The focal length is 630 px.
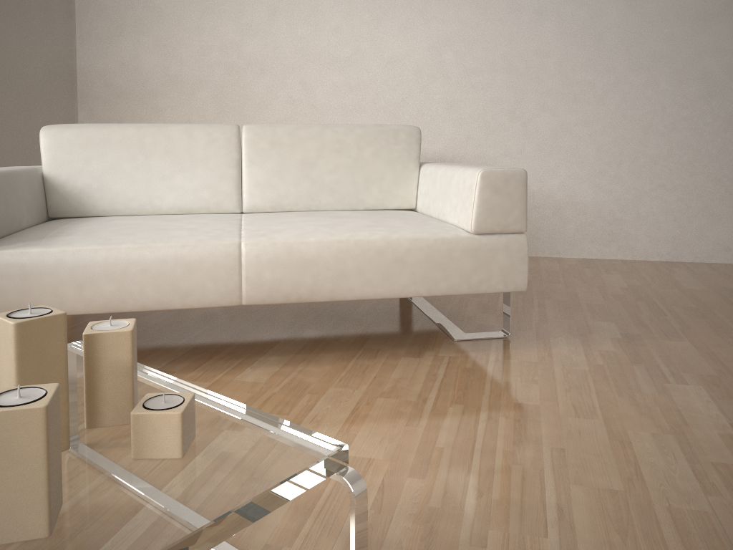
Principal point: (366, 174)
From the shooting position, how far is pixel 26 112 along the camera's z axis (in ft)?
12.9

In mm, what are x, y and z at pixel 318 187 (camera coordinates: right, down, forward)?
(-185, 52, 2441)

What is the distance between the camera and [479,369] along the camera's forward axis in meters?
1.82

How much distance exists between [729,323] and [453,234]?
1161mm

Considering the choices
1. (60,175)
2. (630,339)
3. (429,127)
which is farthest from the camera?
(429,127)

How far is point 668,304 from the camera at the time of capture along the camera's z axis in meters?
2.56

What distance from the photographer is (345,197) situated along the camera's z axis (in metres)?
2.46

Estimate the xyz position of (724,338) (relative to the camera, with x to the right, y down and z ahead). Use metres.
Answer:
(1.20, 0.55, 2.10)

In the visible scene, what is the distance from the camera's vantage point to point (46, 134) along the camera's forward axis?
7.58 ft

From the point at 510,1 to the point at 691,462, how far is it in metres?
2.86

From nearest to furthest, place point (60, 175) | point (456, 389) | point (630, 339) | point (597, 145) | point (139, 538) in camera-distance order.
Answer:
1. point (139, 538)
2. point (456, 389)
3. point (630, 339)
4. point (60, 175)
5. point (597, 145)

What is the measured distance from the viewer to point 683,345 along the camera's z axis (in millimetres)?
2024

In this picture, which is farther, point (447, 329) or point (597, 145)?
point (597, 145)

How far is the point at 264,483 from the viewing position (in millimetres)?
738

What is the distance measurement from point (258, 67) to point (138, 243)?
8.03ft

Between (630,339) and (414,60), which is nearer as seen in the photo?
(630,339)

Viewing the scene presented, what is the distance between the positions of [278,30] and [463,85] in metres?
1.23

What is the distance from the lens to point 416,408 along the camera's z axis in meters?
1.55

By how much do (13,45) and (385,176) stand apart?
2.72 metres

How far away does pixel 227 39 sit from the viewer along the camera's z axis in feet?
13.4

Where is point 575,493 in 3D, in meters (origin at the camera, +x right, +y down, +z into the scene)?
(0.39, 0.59, 1.16)

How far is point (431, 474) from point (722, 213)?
287 centimetres

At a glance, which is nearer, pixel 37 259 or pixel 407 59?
pixel 37 259
